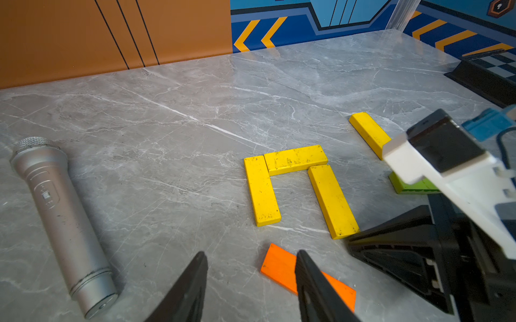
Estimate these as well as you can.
What's the depth to the orange block at (278, 267)? Answer in centimeters. Roughly is fine. Format: JSON Answer: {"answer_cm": 18}
gripper to the orange block at (278, 267): go left or go right? Format: JSON Answer: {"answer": "right"}
